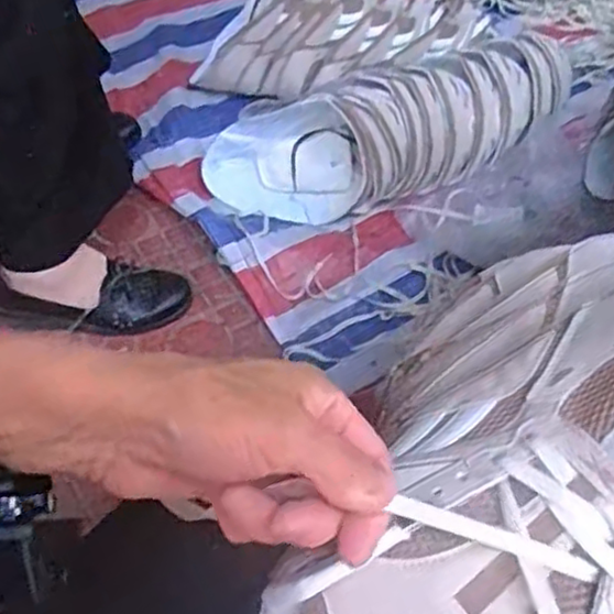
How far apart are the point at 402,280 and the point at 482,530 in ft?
2.48

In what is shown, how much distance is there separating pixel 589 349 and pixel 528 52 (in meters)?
0.85

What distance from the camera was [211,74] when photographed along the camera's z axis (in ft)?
3.87

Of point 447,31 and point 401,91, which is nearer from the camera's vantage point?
point 401,91

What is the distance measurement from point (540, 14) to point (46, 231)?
99.2 centimetres

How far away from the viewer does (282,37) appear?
1.14m

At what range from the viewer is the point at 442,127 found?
1.00 metres

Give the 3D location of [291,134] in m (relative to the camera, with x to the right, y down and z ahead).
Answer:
(-0.023, -0.256, 1.071)

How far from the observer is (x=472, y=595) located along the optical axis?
0.27 meters

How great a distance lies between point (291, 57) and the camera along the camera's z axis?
115.5 centimetres

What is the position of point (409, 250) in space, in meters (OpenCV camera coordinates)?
(0.149, -0.082, 1.038)

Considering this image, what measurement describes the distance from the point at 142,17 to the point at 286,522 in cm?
130.8

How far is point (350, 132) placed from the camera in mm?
1050

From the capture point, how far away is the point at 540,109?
3.485ft

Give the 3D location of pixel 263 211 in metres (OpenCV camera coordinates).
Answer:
(-0.065, -0.144, 1.093)

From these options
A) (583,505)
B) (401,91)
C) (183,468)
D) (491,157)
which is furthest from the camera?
(491,157)

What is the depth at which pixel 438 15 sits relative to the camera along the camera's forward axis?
43.91 inches

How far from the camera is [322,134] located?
105.8cm

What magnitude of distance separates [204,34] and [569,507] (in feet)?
4.15

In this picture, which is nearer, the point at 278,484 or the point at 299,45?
the point at 278,484

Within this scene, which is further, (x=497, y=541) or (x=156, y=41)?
(x=156, y=41)

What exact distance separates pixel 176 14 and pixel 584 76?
0.77 m

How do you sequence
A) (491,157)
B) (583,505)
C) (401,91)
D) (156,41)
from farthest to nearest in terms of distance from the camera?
1. (156,41)
2. (491,157)
3. (401,91)
4. (583,505)
